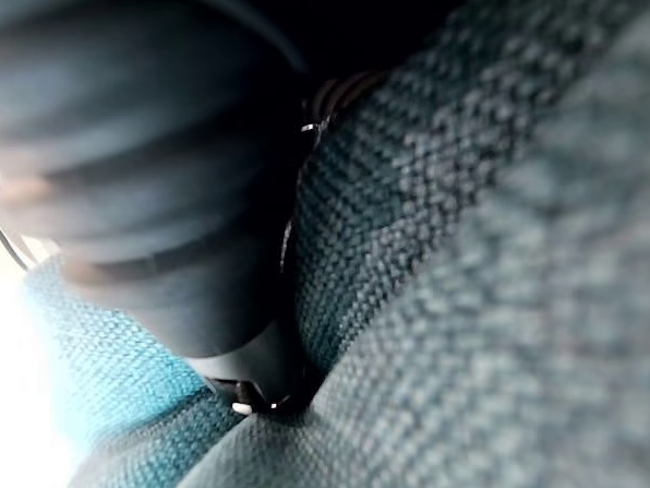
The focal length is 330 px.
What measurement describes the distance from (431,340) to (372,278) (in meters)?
0.017

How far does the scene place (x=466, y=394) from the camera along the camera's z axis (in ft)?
0.161

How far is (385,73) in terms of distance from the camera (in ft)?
0.202

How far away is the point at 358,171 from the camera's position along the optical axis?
2.57 inches

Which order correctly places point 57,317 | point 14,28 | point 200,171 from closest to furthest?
point 14,28 < point 200,171 < point 57,317

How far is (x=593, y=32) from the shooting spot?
0.128 ft

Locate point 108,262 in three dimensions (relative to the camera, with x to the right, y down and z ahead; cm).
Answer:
(-4.4, 0.4, 6.6)

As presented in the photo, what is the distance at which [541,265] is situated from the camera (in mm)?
44

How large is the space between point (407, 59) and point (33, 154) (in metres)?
0.059

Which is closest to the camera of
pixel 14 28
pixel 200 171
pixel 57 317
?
pixel 14 28

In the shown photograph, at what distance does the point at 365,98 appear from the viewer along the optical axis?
2.59 inches

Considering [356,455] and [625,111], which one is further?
[356,455]

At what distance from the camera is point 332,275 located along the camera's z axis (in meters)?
0.074

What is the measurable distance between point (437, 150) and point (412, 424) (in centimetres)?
4.6

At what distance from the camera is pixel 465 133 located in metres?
0.051

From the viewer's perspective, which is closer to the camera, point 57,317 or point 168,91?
point 168,91

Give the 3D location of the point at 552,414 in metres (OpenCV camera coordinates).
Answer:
(0.027, 0.020, 0.040)

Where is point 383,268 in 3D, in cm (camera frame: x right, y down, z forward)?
(1.2, 0.5, 6.7)

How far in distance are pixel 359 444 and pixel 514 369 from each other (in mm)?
35

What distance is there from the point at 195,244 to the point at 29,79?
1.41 inches

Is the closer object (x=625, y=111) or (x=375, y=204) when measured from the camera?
(x=625, y=111)

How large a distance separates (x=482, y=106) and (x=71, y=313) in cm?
9.7

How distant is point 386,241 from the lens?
6.5 cm
